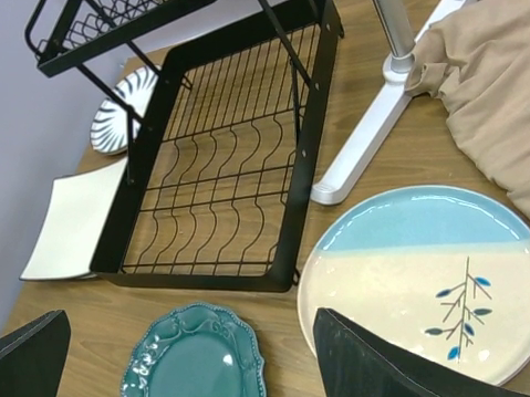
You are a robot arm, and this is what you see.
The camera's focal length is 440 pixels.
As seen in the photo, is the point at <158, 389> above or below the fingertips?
Below.
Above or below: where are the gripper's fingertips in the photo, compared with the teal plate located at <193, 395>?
Above.
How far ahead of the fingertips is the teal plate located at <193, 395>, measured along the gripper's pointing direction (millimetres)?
About 123 mm.
